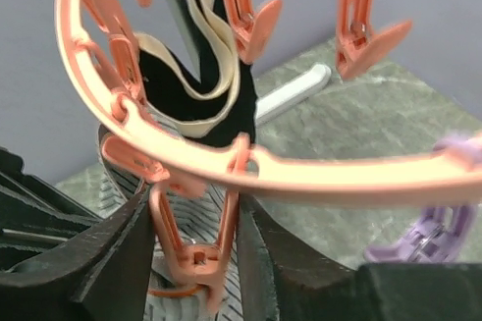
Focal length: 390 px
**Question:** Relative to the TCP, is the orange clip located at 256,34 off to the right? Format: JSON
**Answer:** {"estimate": true}

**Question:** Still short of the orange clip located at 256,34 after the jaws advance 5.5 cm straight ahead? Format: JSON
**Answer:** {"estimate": true}

